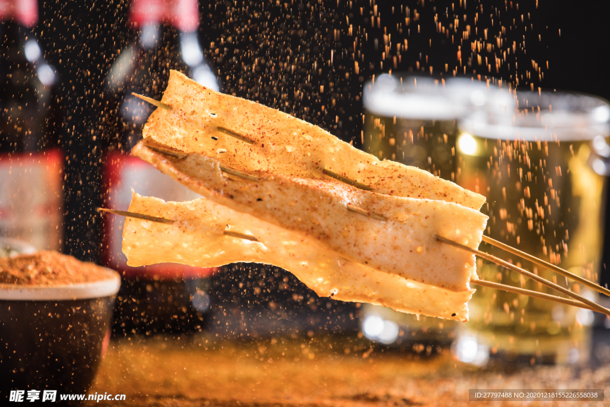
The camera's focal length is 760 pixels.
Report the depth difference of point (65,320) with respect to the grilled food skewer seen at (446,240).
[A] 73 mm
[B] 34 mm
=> A
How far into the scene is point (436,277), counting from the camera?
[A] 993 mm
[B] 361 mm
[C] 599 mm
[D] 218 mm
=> B
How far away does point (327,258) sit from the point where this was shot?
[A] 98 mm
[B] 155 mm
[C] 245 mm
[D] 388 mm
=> D
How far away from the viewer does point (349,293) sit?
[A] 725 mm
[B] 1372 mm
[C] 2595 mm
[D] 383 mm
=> D
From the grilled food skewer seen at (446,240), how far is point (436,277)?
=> 18 mm.
